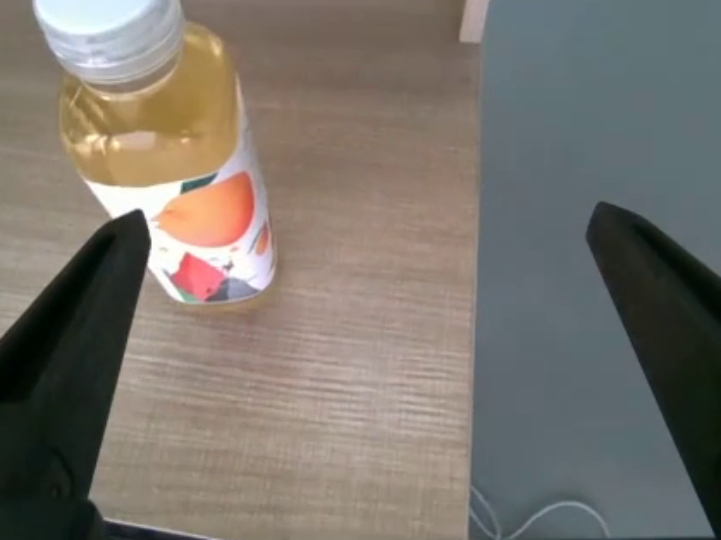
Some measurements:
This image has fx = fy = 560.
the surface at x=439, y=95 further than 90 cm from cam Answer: No.
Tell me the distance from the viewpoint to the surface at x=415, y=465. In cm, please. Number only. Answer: 26.5
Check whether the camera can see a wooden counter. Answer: Yes.
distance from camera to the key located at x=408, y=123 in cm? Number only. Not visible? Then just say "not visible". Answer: not visible
